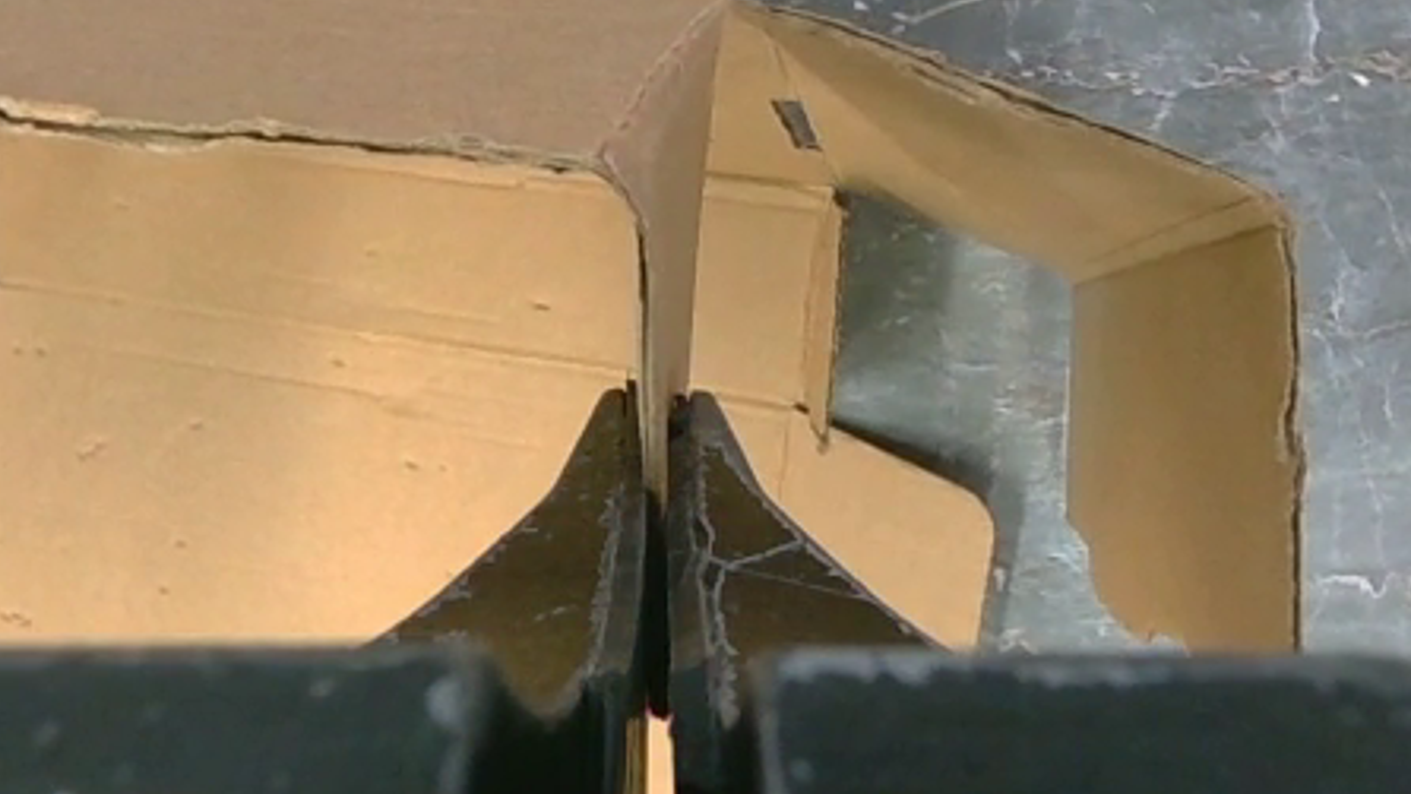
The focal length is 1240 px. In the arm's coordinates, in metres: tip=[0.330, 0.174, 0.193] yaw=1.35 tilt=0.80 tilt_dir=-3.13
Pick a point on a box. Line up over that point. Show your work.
Box: pixel (267, 260)
Spot straight below the gripper: (822, 270)
Offset right in the picture ≈ -0.160 m
Offset up in the picture ≈ -0.001 m
Picture right, in the arm's axes = (cos(yaw), sin(yaw)) = (cos(1.35), sin(1.35)) = (0.219, 0.976)
Picture up, in the arm's axes = (-sin(yaw), cos(yaw)) = (-0.976, 0.219)
Move = offset right × picture right + offset up × picture up = -0.160 × (0.219, 0.976) + (-0.001) × (-0.976, 0.219) = (-0.034, -0.156) m
Goal = tip + move = (0.330, 0.174) + (-0.034, -0.156) = (0.296, 0.018) m
Distance to move = √((-0.034)² + (-0.156)²) = 0.160 m
Already lined up (within 0.02 m)? 0.160 ≥ 0.02, so no
